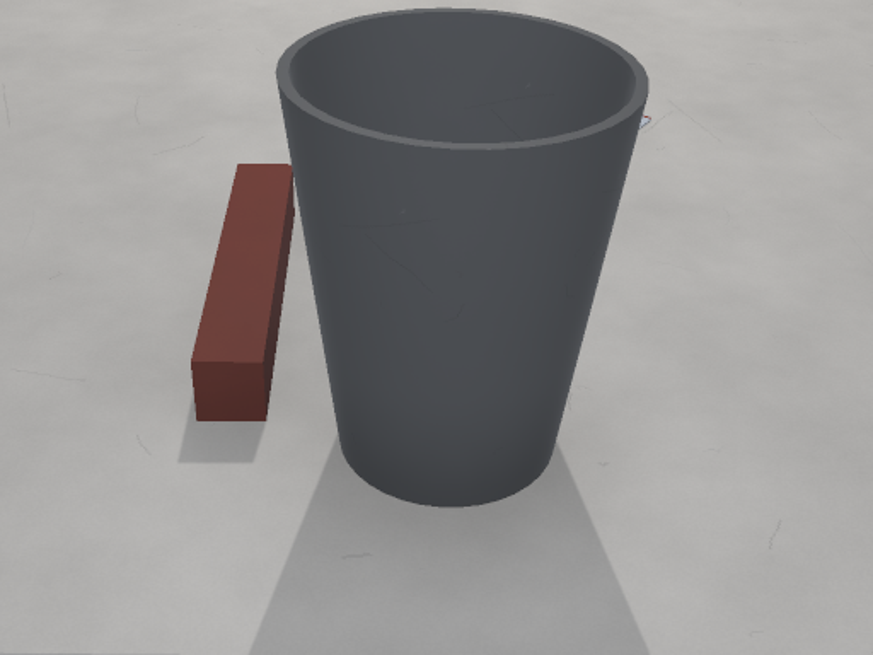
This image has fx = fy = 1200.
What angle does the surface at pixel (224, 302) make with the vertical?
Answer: 90 deg
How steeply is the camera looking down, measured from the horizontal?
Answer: 34 deg
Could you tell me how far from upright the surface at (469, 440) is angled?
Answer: 7 deg
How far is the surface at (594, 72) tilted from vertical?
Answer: 7 deg
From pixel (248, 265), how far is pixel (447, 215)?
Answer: 5.4in
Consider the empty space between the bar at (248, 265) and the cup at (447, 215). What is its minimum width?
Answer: 0.8in
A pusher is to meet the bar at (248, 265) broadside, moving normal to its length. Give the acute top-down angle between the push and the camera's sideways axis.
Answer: 3 deg
